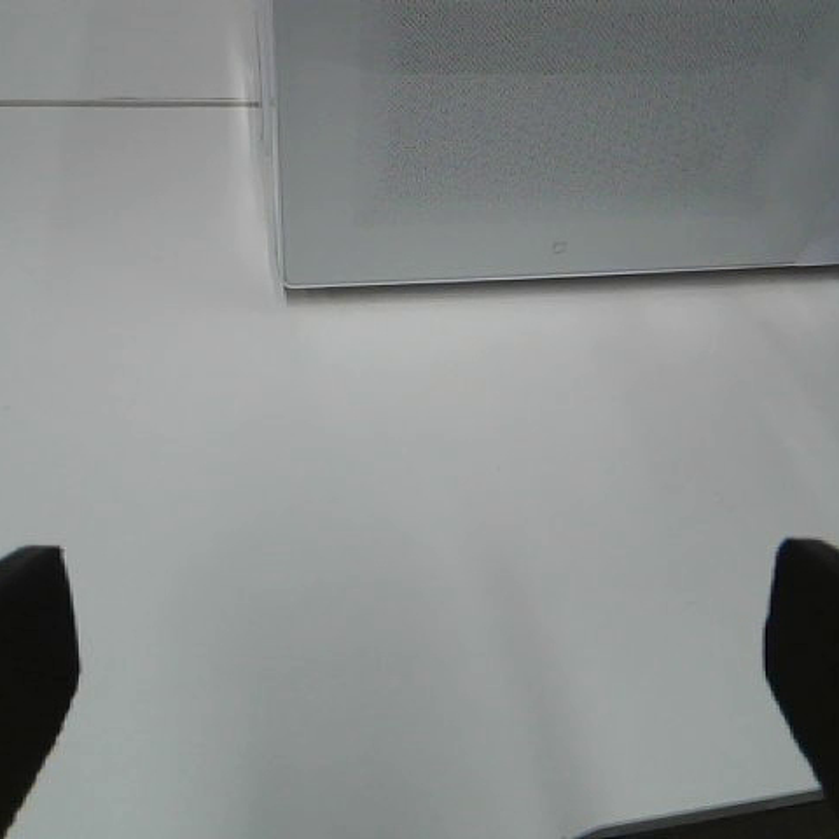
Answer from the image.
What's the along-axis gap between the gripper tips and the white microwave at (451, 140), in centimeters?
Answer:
36.0 centimeters
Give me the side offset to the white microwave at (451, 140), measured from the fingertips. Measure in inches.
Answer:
0.7 inches right
